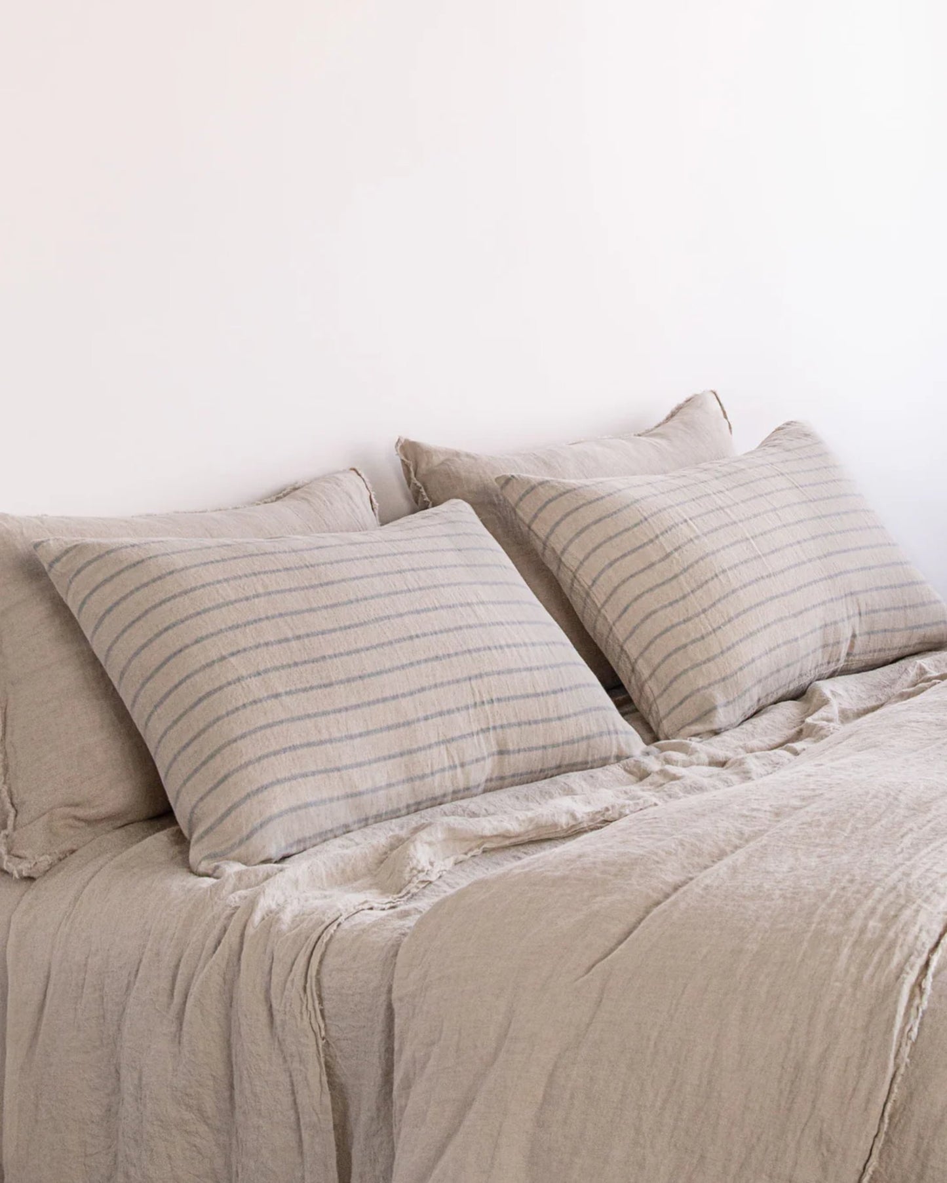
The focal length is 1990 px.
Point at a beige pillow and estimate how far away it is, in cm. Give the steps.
Pixel: (335, 676)
Edge pixels: (98, 653), (610, 701)
Apparent span = √((610 - 98)² + (701 - 653)²) = 514 px
Real span ≈ 64.0 cm
Depth = focal length × real span / apparent span = 1990 × 64.0 / 514 = 247.8 cm
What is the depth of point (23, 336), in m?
2.713
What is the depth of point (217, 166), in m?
2.940
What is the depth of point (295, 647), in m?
2.454
